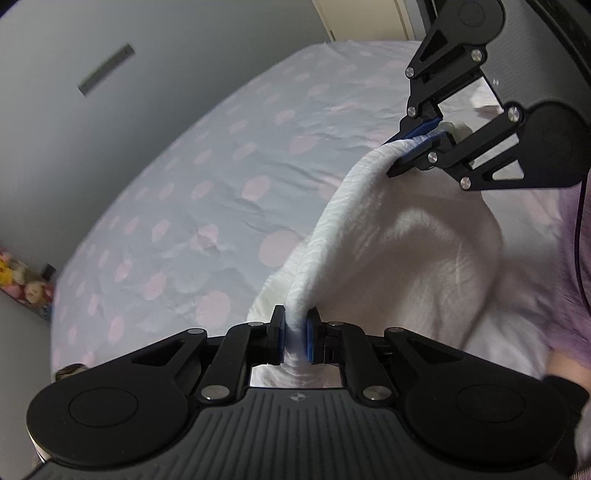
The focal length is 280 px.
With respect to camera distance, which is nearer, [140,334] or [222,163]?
[140,334]

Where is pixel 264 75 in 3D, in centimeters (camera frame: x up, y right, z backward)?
(72.2, -13.7, -99.6)

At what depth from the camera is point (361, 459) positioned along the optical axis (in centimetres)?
3.9

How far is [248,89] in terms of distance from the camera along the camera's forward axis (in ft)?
3.103

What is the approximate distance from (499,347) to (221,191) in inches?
21.94

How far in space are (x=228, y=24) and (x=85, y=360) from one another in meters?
1.956

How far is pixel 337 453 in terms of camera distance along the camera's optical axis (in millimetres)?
41

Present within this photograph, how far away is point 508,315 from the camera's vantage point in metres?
0.220

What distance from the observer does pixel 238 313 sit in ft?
1.214

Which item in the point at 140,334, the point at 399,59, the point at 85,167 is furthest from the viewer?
the point at 85,167

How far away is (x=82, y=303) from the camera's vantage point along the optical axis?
1.981ft

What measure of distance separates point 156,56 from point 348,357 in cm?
186.2

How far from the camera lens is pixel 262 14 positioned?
142.2 centimetres

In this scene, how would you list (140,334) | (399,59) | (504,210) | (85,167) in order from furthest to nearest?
(85,167) > (399,59) > (140,334) > (504,210)

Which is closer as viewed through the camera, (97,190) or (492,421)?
(492,421)

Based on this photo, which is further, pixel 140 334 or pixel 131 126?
pixel 131 126

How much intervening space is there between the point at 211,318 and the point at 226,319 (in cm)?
3.0

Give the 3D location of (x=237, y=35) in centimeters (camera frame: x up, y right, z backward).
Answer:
(142.1, -40.3, -142.3)

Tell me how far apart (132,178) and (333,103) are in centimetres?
144.2

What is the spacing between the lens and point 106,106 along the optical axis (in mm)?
1188

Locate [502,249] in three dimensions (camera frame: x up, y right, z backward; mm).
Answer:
(-3, 241, -259)

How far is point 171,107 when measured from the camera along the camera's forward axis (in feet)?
4.712

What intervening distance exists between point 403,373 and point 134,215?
0.853 m
